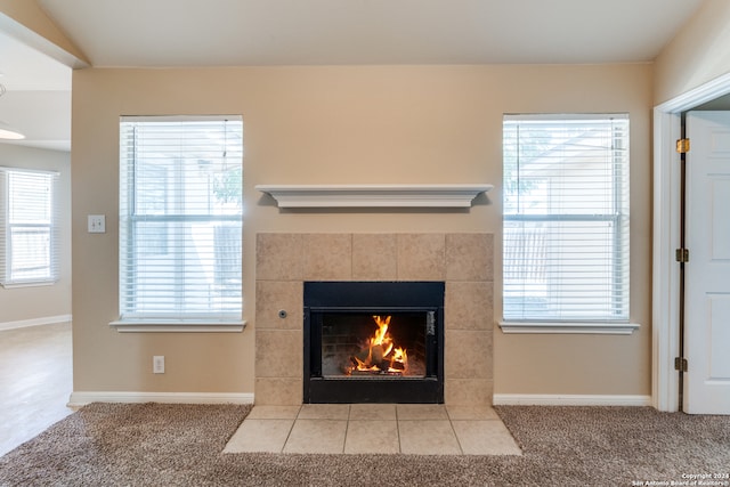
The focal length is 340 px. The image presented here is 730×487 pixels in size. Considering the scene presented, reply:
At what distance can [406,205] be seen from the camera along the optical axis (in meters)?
2.17

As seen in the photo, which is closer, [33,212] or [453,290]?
[453,290]

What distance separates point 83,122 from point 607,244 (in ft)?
11.5

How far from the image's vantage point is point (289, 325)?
2.26 m

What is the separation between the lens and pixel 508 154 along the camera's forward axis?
7.38 ft

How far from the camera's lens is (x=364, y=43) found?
2092mm

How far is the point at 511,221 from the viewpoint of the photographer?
2.26 meters

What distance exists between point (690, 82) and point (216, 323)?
3183mm

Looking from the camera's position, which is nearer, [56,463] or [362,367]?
[56,463]

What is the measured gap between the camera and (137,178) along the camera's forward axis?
2289 millimetres

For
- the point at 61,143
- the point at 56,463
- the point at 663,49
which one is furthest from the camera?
the point at 61,143

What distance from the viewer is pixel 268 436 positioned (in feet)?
6.23

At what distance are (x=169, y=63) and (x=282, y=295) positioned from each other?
168 centimetres

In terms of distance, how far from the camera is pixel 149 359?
7.47ft

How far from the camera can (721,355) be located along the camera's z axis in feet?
6.96

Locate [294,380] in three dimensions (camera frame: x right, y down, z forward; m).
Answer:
(-0.46, 0.90, 2.25)

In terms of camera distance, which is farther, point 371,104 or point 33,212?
point 33,212

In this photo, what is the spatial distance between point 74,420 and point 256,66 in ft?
8.00

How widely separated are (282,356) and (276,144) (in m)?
1.40

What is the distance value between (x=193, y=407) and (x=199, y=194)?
1.39m

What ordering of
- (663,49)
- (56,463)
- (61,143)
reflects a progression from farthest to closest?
(61,143)
(663,49)
(56,463)

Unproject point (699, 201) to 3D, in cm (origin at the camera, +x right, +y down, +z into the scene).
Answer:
(205, -26, 210)

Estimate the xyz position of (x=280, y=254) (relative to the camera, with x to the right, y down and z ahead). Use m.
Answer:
(-0.56, 0.08, 2.25)
